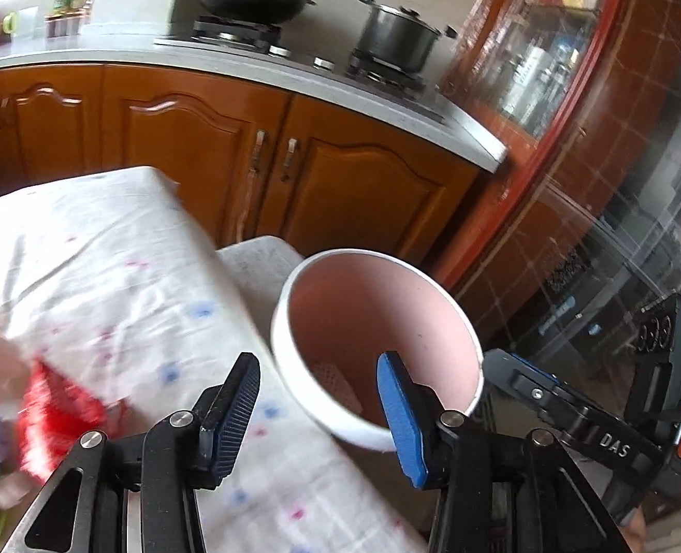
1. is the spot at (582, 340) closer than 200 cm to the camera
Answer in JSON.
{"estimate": true}
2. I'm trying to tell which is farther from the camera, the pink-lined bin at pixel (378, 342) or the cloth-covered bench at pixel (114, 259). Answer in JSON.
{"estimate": "pink-lined bin"}
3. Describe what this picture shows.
A gripper with blue-padded fingers is held near a cloth-covered table and a white bin with a pink inside, with wooden cabinets and a stove behind them.
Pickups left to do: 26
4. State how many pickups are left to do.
26 pickups
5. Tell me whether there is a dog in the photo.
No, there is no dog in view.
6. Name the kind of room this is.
A kitchen
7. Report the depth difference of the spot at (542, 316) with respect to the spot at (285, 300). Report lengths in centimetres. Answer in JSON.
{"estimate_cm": 23.3}
